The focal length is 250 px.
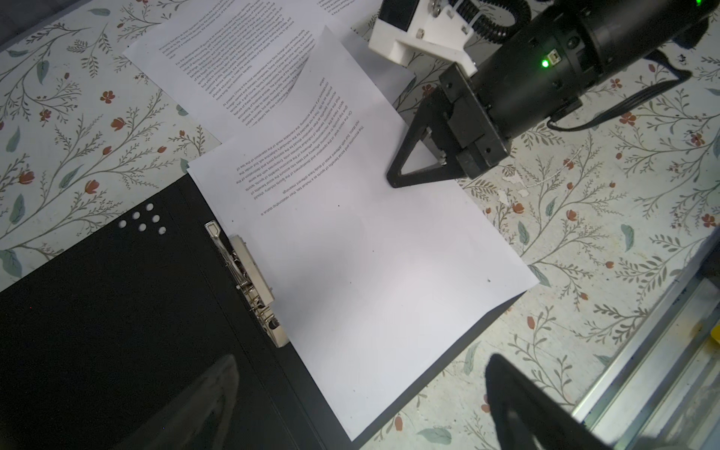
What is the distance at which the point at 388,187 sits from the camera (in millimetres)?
274

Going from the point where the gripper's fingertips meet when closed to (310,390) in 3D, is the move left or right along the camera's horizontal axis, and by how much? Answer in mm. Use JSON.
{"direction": "left", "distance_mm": 44}

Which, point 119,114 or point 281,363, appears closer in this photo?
point 281,363

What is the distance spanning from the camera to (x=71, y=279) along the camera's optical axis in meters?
0.25

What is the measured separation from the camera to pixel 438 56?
18.6cm

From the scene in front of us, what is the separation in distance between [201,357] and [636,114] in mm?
537

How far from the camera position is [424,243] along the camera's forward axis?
0.855 feet

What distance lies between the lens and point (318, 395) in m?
0.23

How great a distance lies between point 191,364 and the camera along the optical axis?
0.23 m

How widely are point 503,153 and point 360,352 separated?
0.19 m

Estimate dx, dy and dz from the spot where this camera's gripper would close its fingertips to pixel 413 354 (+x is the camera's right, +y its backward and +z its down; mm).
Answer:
(51, -141, 62)

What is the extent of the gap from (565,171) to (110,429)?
50.5 cm

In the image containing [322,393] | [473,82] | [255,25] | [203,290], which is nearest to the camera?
[473,82]

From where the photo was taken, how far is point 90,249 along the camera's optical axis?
25.8cm

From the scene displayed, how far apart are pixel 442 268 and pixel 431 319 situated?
0.157ft

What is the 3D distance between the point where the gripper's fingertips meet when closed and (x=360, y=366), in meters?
0.15

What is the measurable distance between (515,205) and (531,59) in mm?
153

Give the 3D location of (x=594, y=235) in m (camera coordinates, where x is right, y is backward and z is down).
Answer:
(0.247, -0.266, 0.010)

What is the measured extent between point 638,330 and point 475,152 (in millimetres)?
250

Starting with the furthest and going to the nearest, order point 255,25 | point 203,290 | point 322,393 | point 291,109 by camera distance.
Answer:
point 255,25 > point 291,109 > point 203,290 > point 322,393

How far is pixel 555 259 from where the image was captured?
0.26m

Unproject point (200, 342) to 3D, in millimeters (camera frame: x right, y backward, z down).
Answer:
(-150, -237, 103)

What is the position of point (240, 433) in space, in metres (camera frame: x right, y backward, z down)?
(-0.104, -0.220, 0.169)

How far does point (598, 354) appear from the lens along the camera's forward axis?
239 mm

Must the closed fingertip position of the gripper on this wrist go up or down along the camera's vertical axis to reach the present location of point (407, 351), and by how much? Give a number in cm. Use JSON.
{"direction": "down", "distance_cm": 5.9}

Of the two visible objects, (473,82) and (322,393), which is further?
(322,393)

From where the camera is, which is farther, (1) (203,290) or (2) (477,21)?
(1) (203,290)
